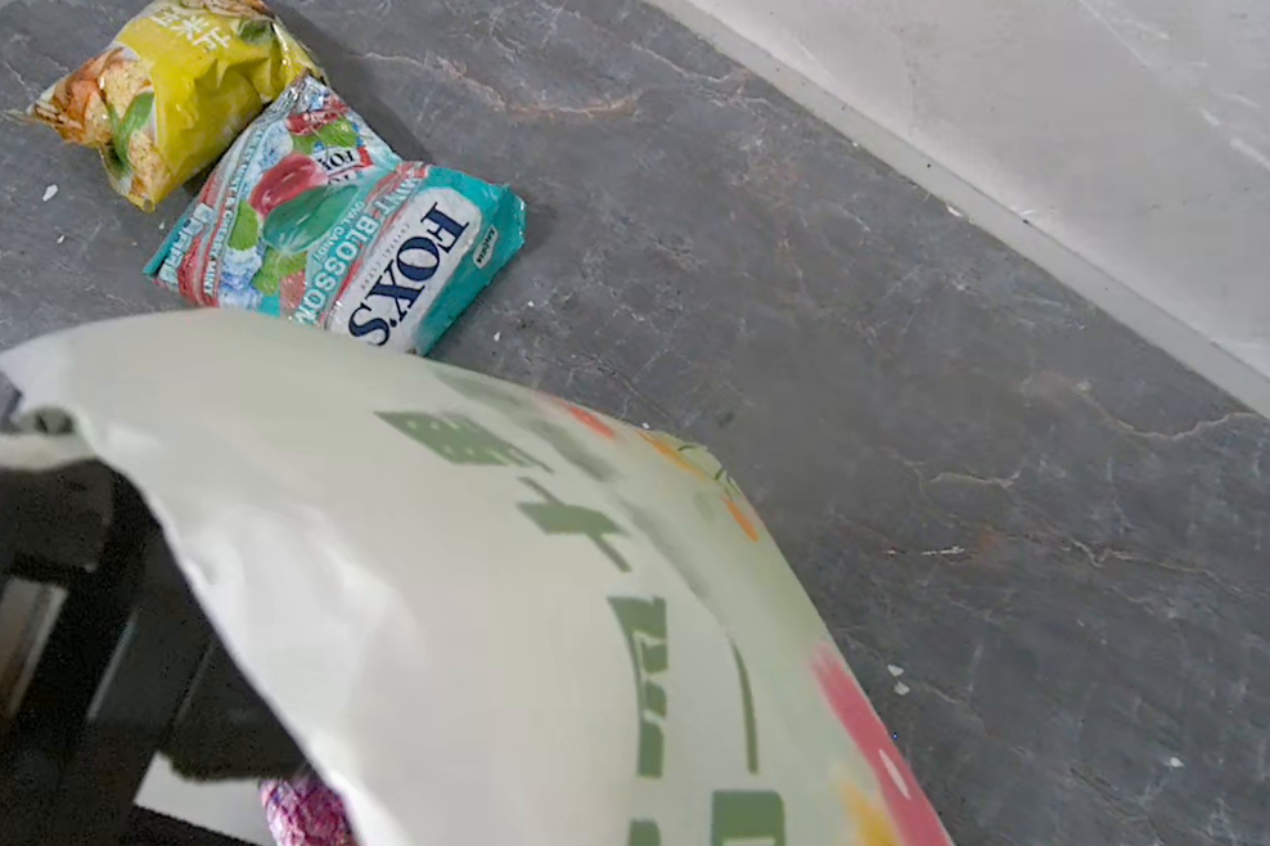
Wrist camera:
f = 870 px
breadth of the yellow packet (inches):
3.0
